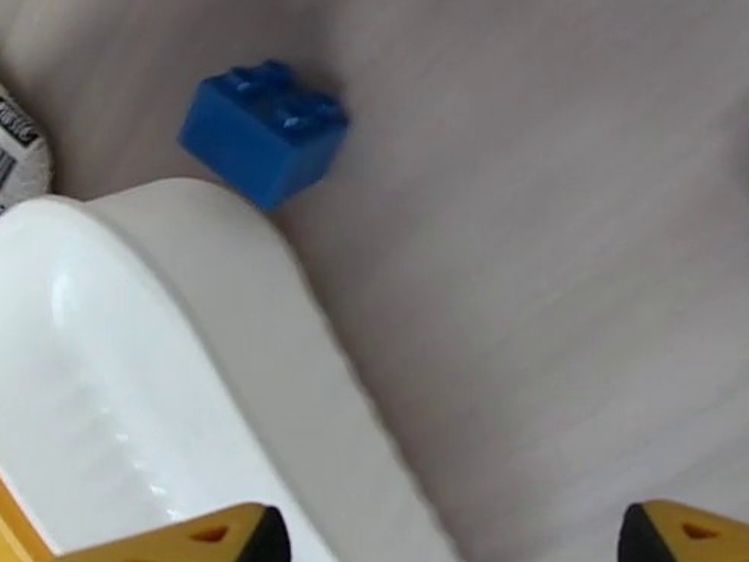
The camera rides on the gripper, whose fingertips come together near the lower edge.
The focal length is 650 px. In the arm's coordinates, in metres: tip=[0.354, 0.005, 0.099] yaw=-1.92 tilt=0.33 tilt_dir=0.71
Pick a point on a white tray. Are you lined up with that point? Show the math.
White tray: pixel (119, 361)
Going straight down, the gripper lands at: (569, 306)
Gap right in the picture ≈ -0.173 m
Gap up in the picture ≈ -0.048 m
Picture right, in the arm's axes = (cos(yaw), sin(yaw)) = (cos(-1.92), sin(-1.92)) = (-0.342, -0.940)
Picture up, in the arm's axes = (-sin(yaw), cos(yaw)) = (0.940, -0.342)
Move = gap right * picture right + gap up * picture up = -0.173 * (-0.342, -0.940) + (-0.048) * (0.940, -0.342) = (0.014, 0.179) m
Goal = tip + move = (0.354, 0.005) + (0.014, 0.179) = (0.368, 0.184) m
Length of the move = sqrt(0.014^2 + 0.179^2) = 0.180 m
Lined up (within 0.02 m)? 0.180 >= 0.02, so no
